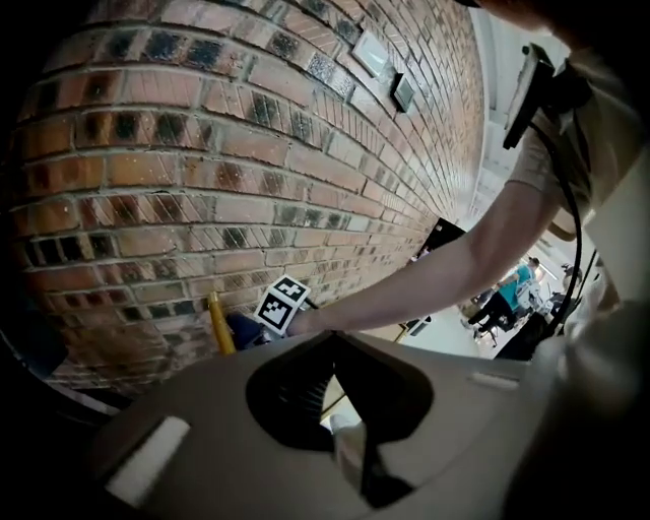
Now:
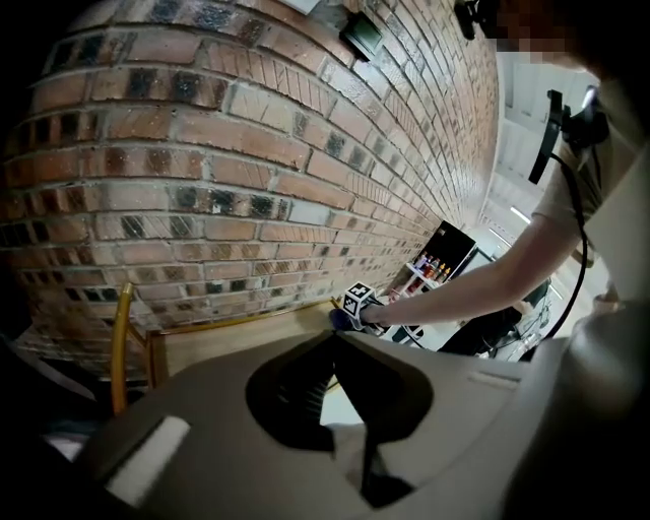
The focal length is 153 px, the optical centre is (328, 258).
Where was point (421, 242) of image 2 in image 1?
[423, 238]
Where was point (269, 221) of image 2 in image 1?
[335, 231]
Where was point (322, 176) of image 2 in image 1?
[369, 196]
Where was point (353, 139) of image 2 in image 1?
[389, 169]
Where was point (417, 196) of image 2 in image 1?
[422, 202]
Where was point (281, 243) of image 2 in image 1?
[338, 246]
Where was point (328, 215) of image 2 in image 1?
[368, 224]
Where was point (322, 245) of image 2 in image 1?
[360, 246]
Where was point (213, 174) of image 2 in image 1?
[310, 197]
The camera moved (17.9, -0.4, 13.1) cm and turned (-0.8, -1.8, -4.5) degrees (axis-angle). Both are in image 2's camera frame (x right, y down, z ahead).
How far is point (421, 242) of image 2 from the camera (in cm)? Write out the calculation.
Same point in image 1: (423, 238)
Lens distortion: too large to triangulate
Depth by eye ≈ 117.7 cm
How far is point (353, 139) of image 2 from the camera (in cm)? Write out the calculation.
Same point in image 1: (389, 169)
Lens distortion: too large to triangulate
Depth by eye ≈ 30.9 cm
